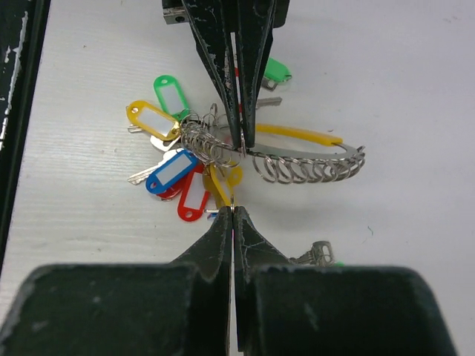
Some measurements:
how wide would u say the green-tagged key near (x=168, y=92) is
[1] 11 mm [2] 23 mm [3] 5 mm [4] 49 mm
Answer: 2
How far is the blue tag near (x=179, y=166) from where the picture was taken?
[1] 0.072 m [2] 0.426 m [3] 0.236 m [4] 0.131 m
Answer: 3
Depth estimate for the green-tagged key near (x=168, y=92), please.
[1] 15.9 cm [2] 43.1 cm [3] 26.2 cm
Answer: 3
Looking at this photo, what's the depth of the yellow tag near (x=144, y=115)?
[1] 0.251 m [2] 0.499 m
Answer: 1
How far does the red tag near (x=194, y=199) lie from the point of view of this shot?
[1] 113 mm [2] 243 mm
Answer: 2
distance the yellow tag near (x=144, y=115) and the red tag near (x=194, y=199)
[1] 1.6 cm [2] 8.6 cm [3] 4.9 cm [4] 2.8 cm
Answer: 2
